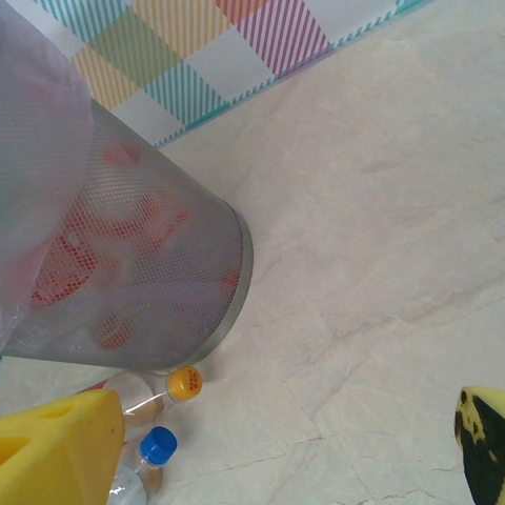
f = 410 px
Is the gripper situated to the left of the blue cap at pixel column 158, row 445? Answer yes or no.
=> no
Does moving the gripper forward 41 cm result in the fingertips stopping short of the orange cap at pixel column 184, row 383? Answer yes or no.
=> no
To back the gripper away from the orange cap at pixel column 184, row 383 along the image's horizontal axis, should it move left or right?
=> right
